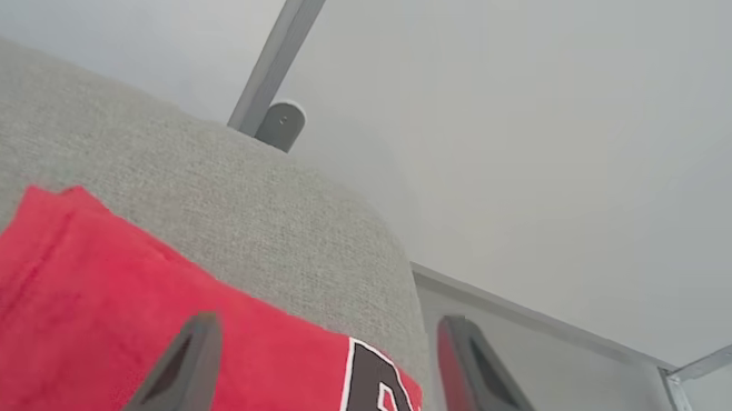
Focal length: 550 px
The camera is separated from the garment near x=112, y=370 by 18.2 cm.
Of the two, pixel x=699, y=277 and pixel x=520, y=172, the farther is pixel x=699, y=277.
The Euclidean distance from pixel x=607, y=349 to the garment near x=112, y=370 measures 105.9 cm.
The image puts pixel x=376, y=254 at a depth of 39.2 cm.
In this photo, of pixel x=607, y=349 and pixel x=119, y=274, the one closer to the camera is pixel x=119, y=274.
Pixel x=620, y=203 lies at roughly 81.7 cm from the camera.
